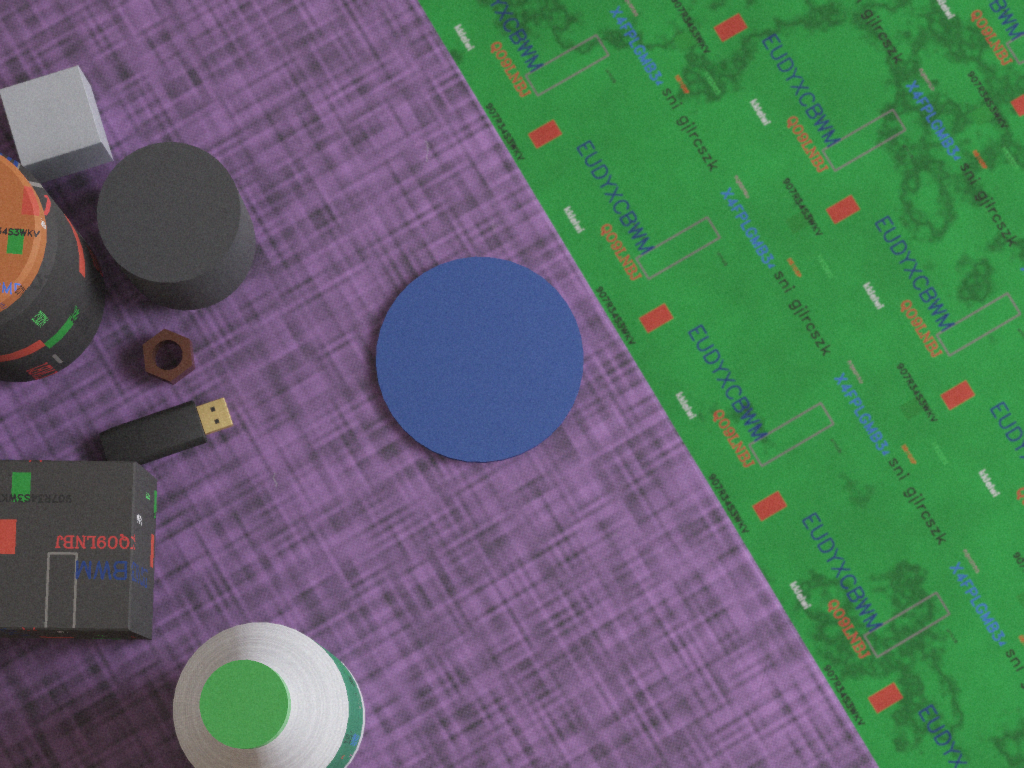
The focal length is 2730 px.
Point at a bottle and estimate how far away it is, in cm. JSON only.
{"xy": [267, 702], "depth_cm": 92.3}
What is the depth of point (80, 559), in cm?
104.9
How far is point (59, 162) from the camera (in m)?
1.114
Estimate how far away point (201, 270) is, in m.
1.068
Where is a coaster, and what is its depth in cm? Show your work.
Position in the image: (479, 359)
Edges: (376, 360), (582, 360)
Size in pixels = 582 - 376 = 206 px
Actual size: about 8.5 cm
Distance = focal length * actual size / size in pixels = 2730 * 8.5 / 206 = 112.6 cm
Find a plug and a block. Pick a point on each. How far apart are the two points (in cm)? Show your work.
Plug: at (165, 432), depth: about 111.3 cm
Block: at (56, 124), depth: about 110.6 cm
Offset across the image: about 13.2 cm
Depth offset = 111.3 - 110.6 = 0.7 cm
Distance = sqrt(offset across the image^2 + depth offset^2) = sqrt(13.2^2 + 0.7^2) = 13.2 cm
